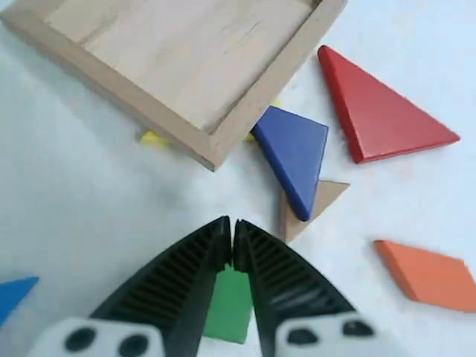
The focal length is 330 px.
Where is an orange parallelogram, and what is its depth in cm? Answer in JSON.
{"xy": [428, 276], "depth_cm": 16.5}
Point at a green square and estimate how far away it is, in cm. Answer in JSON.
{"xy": [231, 306], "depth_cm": 13.8}
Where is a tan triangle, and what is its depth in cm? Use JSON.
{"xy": [316, 203], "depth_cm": 16.0}
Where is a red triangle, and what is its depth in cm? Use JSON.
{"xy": [379, 108], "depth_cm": 18.1}
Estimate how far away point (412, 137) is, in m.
0.18
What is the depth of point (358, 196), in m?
0.17
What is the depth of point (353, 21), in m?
0.20
